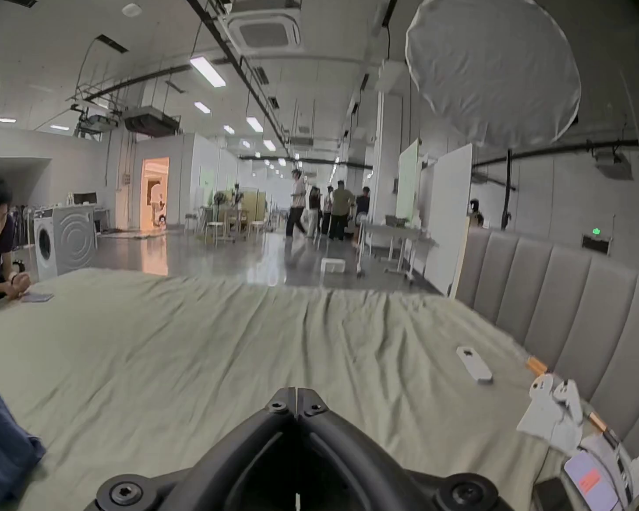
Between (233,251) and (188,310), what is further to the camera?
(233,251)

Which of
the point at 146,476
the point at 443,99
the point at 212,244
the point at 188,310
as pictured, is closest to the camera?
the point at 146,476

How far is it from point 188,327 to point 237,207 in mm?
6233

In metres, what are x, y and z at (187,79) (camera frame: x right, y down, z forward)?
(-3.454, -5.030, 5.138)

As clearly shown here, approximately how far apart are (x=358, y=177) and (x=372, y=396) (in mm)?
7516

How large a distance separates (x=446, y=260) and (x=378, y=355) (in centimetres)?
264.8

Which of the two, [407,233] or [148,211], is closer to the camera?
[407,233]

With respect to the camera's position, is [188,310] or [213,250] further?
[213,250]

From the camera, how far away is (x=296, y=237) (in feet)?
21.89

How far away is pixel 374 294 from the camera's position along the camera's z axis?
1031 mm

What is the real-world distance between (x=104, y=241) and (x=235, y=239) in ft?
11.47

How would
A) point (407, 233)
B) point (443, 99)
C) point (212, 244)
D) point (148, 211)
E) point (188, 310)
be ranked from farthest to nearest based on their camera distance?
1. point (148, 211)
2. point (212, 244)
3. point (407, 233)
4. point (443, 99)
5. point (188, 310)

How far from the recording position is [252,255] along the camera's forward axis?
4.30 m

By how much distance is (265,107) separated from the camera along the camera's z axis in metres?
6.74

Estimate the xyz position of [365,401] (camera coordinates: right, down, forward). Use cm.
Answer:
(8.7, 25.7, 38.9)

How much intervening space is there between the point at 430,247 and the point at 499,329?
9.290ft

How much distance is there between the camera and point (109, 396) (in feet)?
0.88

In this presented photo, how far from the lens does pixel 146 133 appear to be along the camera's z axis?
5594mm

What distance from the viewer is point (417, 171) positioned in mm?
3757

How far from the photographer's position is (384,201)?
5.89 m

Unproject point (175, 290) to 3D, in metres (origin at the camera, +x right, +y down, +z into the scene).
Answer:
(-0.534, 0.119, 0.816)

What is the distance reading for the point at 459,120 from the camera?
40.40 inches

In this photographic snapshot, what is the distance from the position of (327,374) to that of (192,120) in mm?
8550
